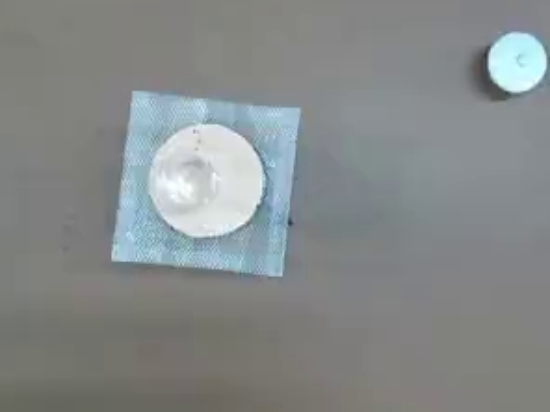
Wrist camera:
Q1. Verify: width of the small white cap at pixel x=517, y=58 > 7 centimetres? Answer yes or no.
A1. no

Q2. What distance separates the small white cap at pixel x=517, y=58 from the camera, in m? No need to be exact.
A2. It's roughly 0.63 metres from the lens.

